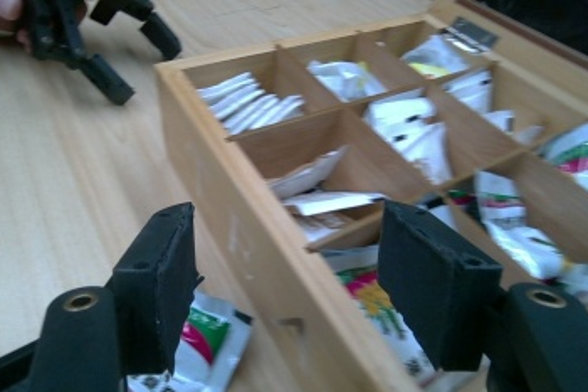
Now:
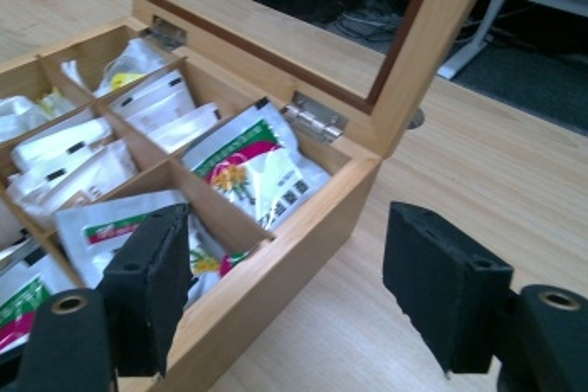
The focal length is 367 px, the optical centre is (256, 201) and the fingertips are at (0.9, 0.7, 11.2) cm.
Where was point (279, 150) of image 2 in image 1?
out of view
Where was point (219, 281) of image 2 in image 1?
out of view
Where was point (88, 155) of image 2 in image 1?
[422, 128]
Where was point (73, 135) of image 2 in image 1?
[408, 107]
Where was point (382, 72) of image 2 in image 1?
out of view
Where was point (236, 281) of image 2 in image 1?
out of view
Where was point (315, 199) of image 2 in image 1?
out of view
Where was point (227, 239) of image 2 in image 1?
[569, 245]
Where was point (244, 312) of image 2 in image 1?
out of view
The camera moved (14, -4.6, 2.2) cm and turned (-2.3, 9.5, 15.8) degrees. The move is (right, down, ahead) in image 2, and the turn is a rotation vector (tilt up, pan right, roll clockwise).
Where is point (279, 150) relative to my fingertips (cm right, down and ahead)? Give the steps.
Same point in image 1: out of view, so can't triangulate
Depth ~ 21.2 cm
Right of the camera = (x - centre x) * depth / focal length = (279 - 256) * 21.2 / 367 = 1.3 cm
Down from the camera = (y - centre y) * depth / focal length = (150 - 201) * 21.2 / 367 = -2.9 cm
Offset = (right, down, depth) - fingertips = (1.3, -2.9, 21.2) - (0.9, 0.7, 11.2) = (0.4, -3.6, 10.0) cm
Would closing now pinch that exact spot? no
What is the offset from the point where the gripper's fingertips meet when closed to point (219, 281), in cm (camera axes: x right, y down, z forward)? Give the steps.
Same point in image 1: out of view, so can't triangulate
Depth ~ 14.6 cm
Right of the camera = (x - centre x) * depth / focal length = (219 - 256) * 14.6 / 367 = -1.5 cm
Down from the camera = (y - centre y) * depth / focal length = (281 - 201) * 14.6 / 367 = 3.2 cm
Offset = (right, down, depth) - fingertips = (-1.5, 3.2, 14.6) - (0.9, 0.7, 11.2) = (-2.4, 2.5, 3.4) cm
Would closing now pinch that exact spot? no
